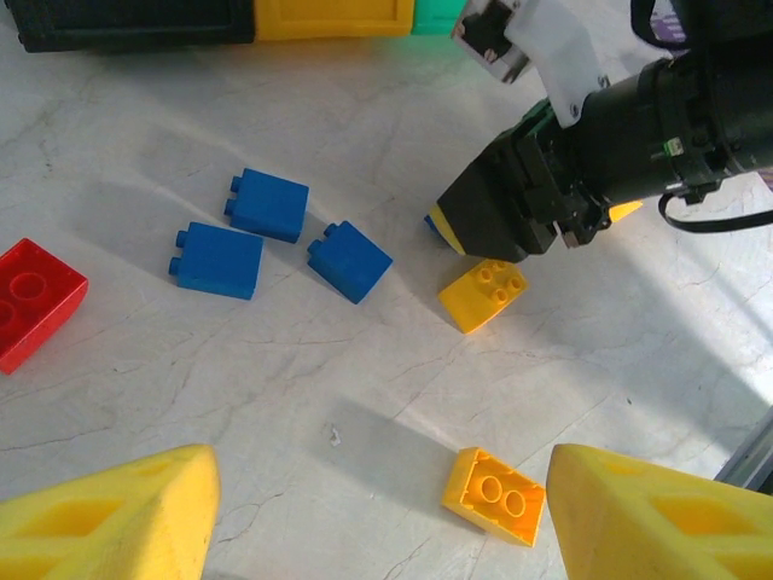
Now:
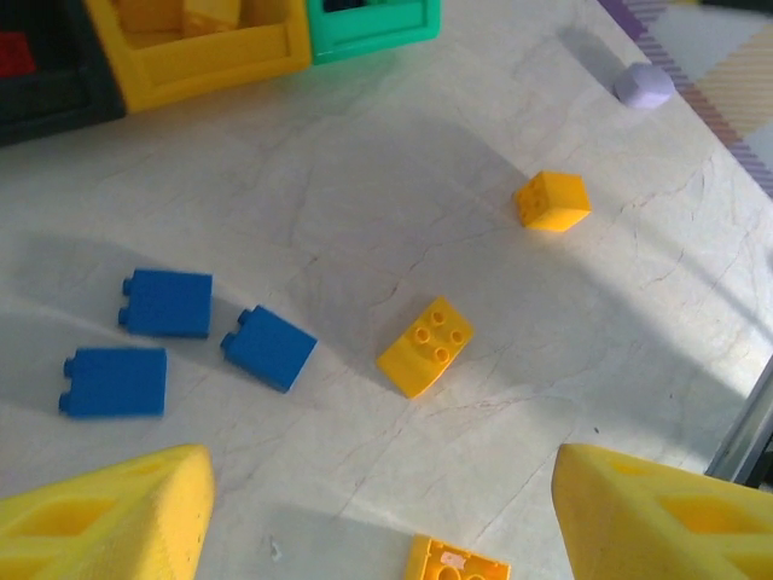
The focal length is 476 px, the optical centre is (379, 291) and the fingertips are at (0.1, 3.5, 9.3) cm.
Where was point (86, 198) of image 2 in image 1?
[205, 107]
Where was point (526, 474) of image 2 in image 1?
[562, 424]
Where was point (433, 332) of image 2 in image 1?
[494, 275]
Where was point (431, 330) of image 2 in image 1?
[493, 273]
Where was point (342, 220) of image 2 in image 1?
[419, 171]
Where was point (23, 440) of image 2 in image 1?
[134, 292]
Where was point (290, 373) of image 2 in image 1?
[366, 285]
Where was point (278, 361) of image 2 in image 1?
[356, 272]
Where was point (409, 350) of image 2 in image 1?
[471, 286]
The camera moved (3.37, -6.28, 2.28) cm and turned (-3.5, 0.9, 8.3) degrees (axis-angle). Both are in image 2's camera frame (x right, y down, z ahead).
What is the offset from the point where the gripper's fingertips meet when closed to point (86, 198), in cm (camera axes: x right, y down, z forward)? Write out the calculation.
Match in image 1: (205, 107)
Lens distortion: small
Corrected for the turn = (205, 107) rotated by (3.5, -0.9, -8.3) degrees = (164, 100)
Parallax in y = 100 - 198 = -98 px
Pixels from centre = 100 - 291 = -191 px
Depth = (focal length * move down - pixels from centre * move ahead) / parallax = (476 * (-6.28) - (-191) * 2.28) / (-98) = (-2989.28 - (-435.48)) / (-98) = -2553.8 / (-98) = 26.1 cm
Right of the camera: about -16.3 cm
Down from the camera: about -5.2 cm
Offset = (right, down, depth) - fingertips = (-16.3, -5.2, 26.1) - (0.1, 3.5, 9.3) = (-16.4, -8.7, 16.8) cm
Is that point where the fingertips would close? no
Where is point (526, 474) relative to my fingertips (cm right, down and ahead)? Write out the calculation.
Match in image 1: (562, 424)
Lens distortion: small
Corrected for the turn = (562, 424) rotated by (3.5, -0.9, -8.3) degrees = (566, 366)
Parallax in y = 366 - 474 = -108 px
Pixels from centre = 366 - 291 = 75 px
Depth = (focal length * move down - pixels from centre * move ahead) / parallax = (476 * (-6.28) - 75 * 2.28) / (-108) = (-2989.28 - 171) / (-108) = -3160.28 / (-108) = 29.3 cm
Right of the camera = (x - centre x) * depth / focal length = (526 - 379) * 29.3 / 476 = 9.0 cm
Down from the camera = (y - centre y) * depth / focal length = (474 - 291) * 29.3 / 476 = 11.3 cm
Offset = (right, down, depth) - fingertips = (9.0, 11.3, 29.3) - (0.1, 3.5, 9.3) = (8.9, 7.8, 20.0) cm
Is that point where the fingertips would close? no
